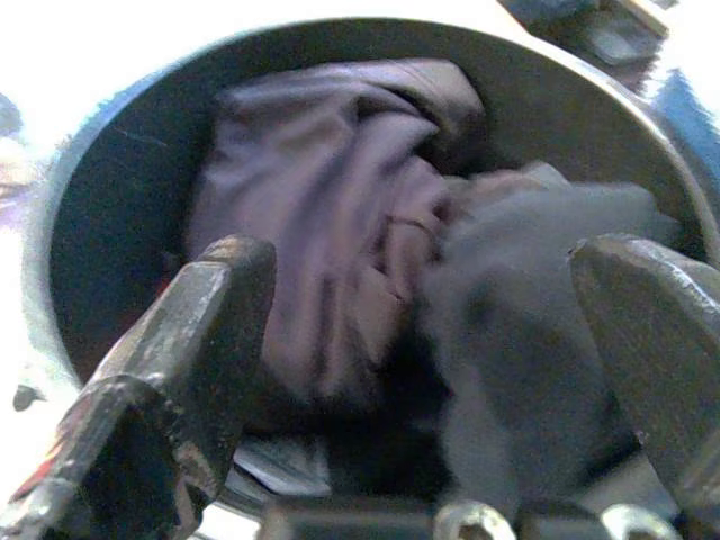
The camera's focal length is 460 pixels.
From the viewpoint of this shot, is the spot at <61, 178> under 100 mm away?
No.
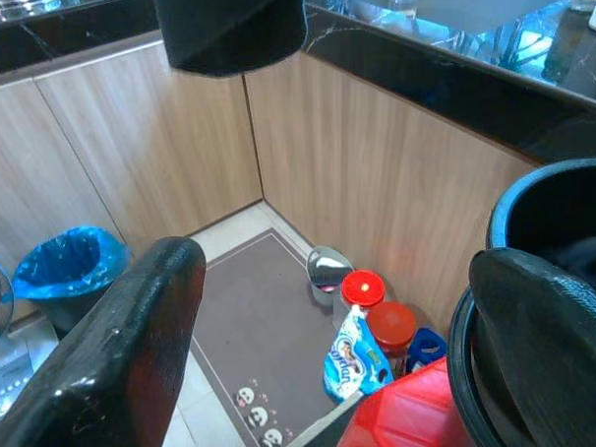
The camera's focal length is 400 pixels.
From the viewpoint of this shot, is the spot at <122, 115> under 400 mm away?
No.
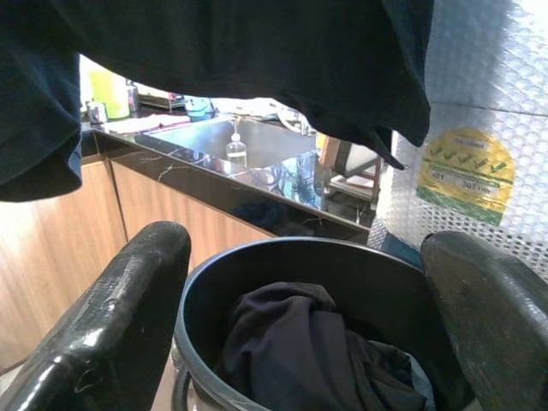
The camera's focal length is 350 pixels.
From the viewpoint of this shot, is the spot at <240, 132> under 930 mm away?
No.
